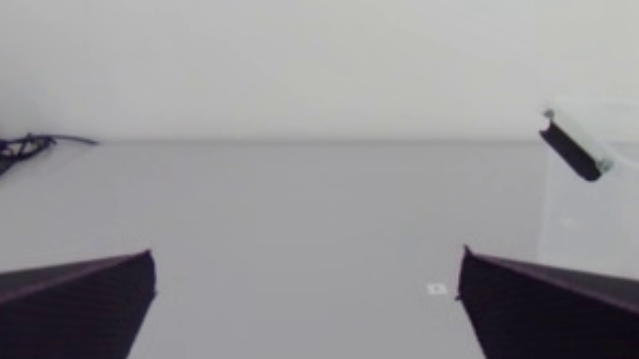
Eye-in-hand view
* **camera-to-spot at pixel x=424, y=331 distance (centimeters):** 40.5
* **the spot at pixel x=142, y=146 camera depth (centimeters):** 77.1
* **closer to viewer the spot at pixel x=370, y=5 vs the spot at pixel x=7, y=312:** spot at pixel x=7, y=312
* **estimated 3D distance, the spot at pixel x=627, y=112 to the spot at pixel x=142, y=146 (centimeters):** 69.6
* **shallower of the spot at pixel x=479, y=227 and the spot at pixel x=627, y=112:** spot at pixel x=627, y=112
* **spatial distance the spot at pixel x=370, y=5 to the spot at pixel x=479, y=227 (centimeters):** 36.3
* **camera depth of the spot at pixel x=614, y=118 (centimeters):** 44.2
